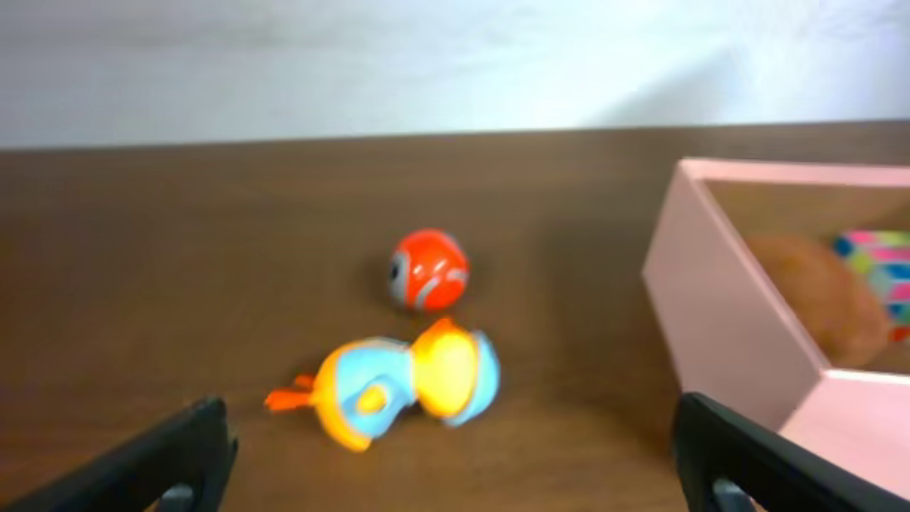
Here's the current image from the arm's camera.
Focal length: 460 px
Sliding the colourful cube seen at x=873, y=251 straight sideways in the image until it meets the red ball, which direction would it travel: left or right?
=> left
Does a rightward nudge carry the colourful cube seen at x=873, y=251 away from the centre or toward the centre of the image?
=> away from the centre
